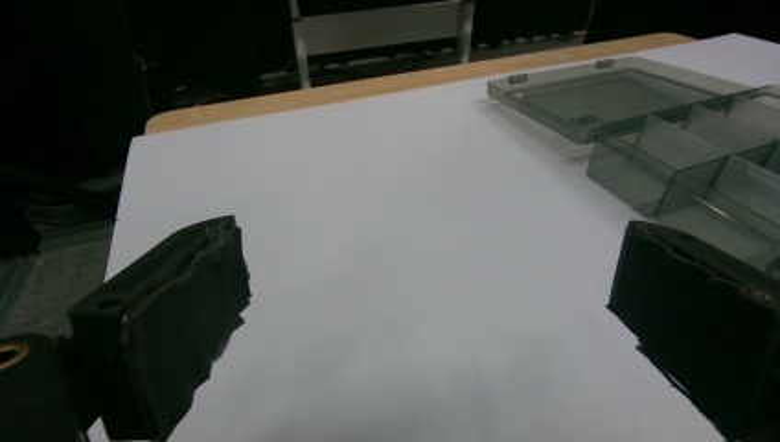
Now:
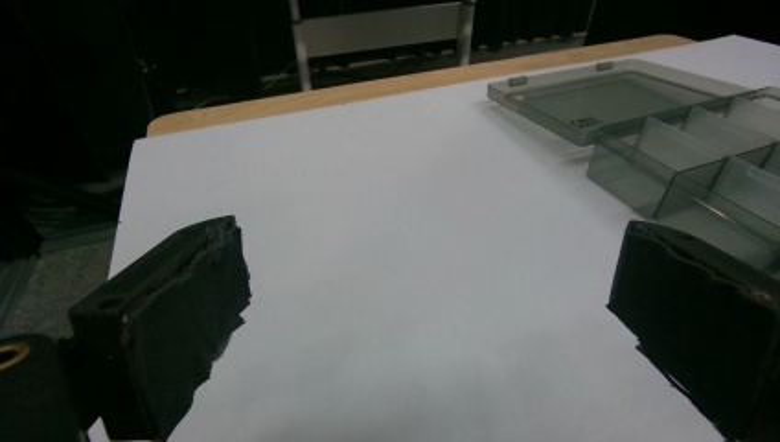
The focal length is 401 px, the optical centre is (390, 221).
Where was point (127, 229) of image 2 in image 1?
[125, 227]
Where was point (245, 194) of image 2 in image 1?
[244, 192]
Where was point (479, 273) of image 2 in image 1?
[478, 272]
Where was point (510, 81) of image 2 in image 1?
[510, 79]
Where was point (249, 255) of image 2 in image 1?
[248, 255]
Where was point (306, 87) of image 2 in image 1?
[305, 85]
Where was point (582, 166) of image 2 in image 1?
[582, 164]
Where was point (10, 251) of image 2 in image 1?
[8, 249]
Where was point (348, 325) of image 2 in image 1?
[347, 324]
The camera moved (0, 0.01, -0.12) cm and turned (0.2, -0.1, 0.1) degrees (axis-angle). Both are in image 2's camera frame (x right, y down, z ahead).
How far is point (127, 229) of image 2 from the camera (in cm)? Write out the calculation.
Same point in image 1: (125, 227)
Lens distortion: small
Corrected for the turn = (125, 227) rotated by (-0.2, 0.1, -0.1) degrees = (126, 229)
Shift in x = 126 - 127 = -1 px, too small to triangulate
Depth by eye: about 27.2 cm
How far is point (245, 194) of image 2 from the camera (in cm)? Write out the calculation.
Same point in image 1: (244, 192)
Lens distortion: small
Corrected for the turn = (244, 192) rotated by (-0.2, 0.1, -0.1) degrees = (245, 194)
Shift in x = 245 - 245 = 0 px, too small to triangulate
Depth by eye: about 30.0 cm
